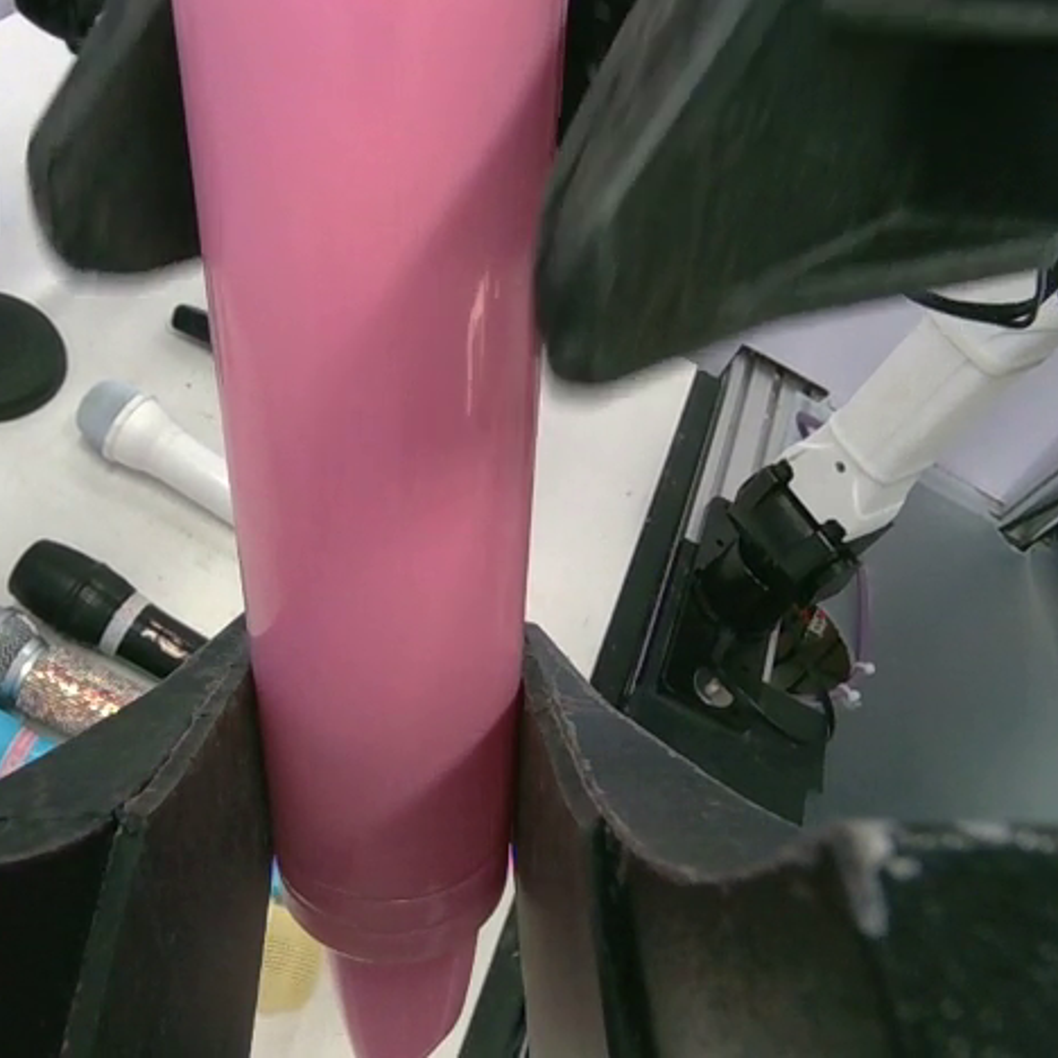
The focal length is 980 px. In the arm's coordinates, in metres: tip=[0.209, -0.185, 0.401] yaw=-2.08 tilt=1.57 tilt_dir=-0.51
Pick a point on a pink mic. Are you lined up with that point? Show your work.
Pink mic: pixel (374, 80)
Where the gripper would land if lowered vertically: below the image
Error right in the image ≈ -0.027 m
Error up in the image ≈ -0.005 m (as if seen from straight overhead; perspective puts the point's pixel above the landing spot)
Image right, in the arm's axes = (cos(yaw), sin(yaw)) = (cos(-2.08), sin(-2.08)) = (-0.487, -0.873)
Image up, in the arm's axes = (-sin(yaw), cos(yaw)) = (0.873, -0.487)
Move = error right * image right + error up * image up = -0.027 * (-0.487, -0.873) + (-0.005) * (0.873, -0.487) = (0.009, 0.026) m
Goal = tip + move = (0.209, -0.185) + (0.009, 0.026) = (0.218, -0.159) m
Distance to move = sqrt(0.009^2 + 0.026^2) = 0.028 m
Lined up (within 0.02 m)? 0.028 >= 0.02, so no
